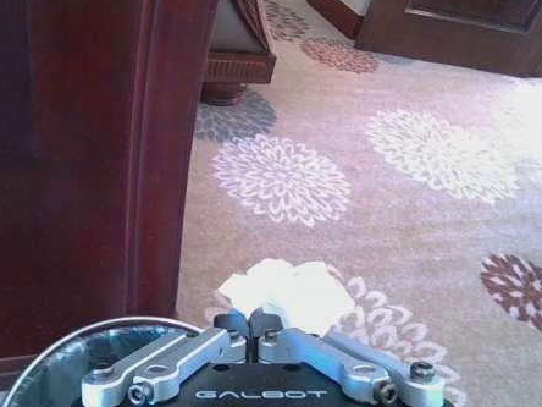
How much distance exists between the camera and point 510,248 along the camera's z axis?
1121 mm

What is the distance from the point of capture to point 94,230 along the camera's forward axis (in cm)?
50.7

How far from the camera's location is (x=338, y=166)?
1202 mm

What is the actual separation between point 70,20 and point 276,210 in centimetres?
67.9

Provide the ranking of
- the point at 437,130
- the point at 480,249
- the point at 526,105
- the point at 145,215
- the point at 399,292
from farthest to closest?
the point at 526,105 → the point at 437,130 → the point at 480,249 → the point at 399,292 → the point at 145,215

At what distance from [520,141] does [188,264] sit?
48.29 inches

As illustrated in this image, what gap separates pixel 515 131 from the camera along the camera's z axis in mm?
1635

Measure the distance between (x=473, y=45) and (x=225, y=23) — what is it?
1.23 meters

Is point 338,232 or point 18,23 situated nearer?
point 18,23

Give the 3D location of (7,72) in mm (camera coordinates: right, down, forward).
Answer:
(-221, -110, 381)

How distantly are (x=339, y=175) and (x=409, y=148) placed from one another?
0.30 metres

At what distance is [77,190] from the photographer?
1.544ft

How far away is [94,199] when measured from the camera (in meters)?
0.48

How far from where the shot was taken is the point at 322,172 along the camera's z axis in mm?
1165

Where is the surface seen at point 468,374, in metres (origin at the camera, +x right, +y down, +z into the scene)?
(0.324, 0.283, 0.817)

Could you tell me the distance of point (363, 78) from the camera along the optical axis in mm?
1669

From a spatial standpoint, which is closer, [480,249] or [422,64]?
[480,249]
